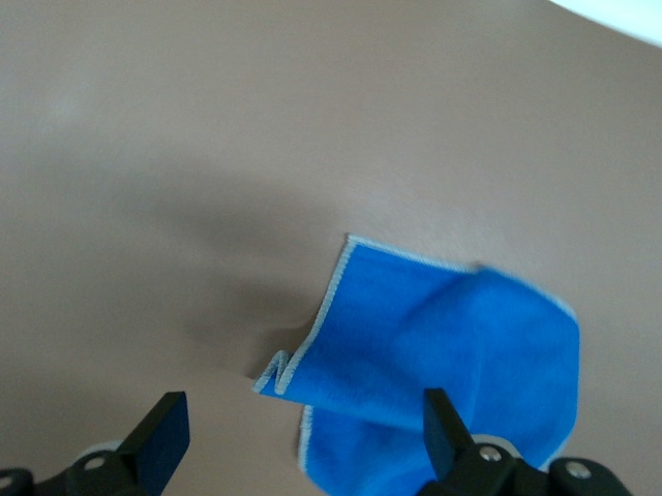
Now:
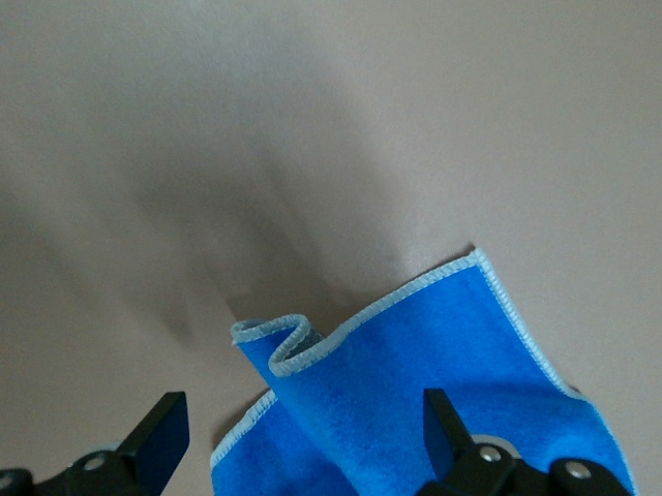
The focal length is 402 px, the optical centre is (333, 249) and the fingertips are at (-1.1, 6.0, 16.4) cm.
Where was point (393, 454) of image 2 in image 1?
[374, 386]
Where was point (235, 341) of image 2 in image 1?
[257, 392]
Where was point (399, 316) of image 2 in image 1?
[340, 306]
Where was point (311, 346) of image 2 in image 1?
[287, 364]
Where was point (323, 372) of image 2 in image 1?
[302, 374]
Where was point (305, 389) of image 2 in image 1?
[299, 389]
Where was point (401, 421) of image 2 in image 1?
[372, 366]
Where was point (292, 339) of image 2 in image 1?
[280, 368]
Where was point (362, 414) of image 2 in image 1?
[340, 379]
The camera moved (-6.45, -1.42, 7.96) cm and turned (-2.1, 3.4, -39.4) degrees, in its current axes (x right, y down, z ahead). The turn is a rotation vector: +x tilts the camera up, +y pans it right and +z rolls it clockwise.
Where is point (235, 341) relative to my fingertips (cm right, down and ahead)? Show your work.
Match in image 1: (257, 392)
Lens distortion: small
Without the rotation = (257, 392) rotated by (2.1, -3.4, 39.4) degrees = (165, 290)
Parallax in x = 165 - 235 = -70 px
Pixels from centre = 165 - 333 = -168 px
Depth = (focal length * move right - pixels from centre * move ahead) / parallax = (402 * (-6.45) - (-168) * 7.96) / (-70) = (-2592.9 - (-1337.28)) / (-70) = -1255.62 / (-70) = 17.9 cm
Right of the camera = (x - centre x) * depth / focal length = (235 - 333) * 17.9 / 402 = -4.4 cm
Down from the camera = (y - centre y) * depth / focal length = (341 - 249) * 17.9 / 402 = 4.1 cm
From the fingertips = (right, down, depth) - fingertips = (-4.4, 4.1, 17.9) - (-1.1, 6.0, 16.4) = (-3.3, -1.9, 1.5) cm
Is that point where the fingertips would close? no
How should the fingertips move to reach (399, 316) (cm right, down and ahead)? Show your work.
Match in image 1: (340, 306)
Lens distortion: small
Without the rotation = (340, 306) rotated by (2.1, -3.4, 39.4) degrees = (285, 276)
Parallax in x = 285 - 399 = -114 px
Pixels from centre = 285 - 333 = -48 px
Depth = (focal length * move right - pixels from centre * move ahead) / parallax = (402 * (-6.45) - (-48) * 7.96) / (-114) = (-2592.9 - (-382.08)) / (-114) = -2210.82 / (-114) = 19.4 cm
Right of the camera = (x - centre x) * depth / focal length = (399 - 333) * 19.4 / 402 = 3.2 cm
Down from the camera = (y - centre y) * depth / focal length = (316 - 249) * 19.4 / 402 = 3.2 cm
From the fingertips = (right, down, depth) - fingertips = (3.2, 3.2, 19.4) - (-1.1, 6.0, 16.4) = (4.3, -2.8, 3.0) cm
Is that point where the fingertips would close? no
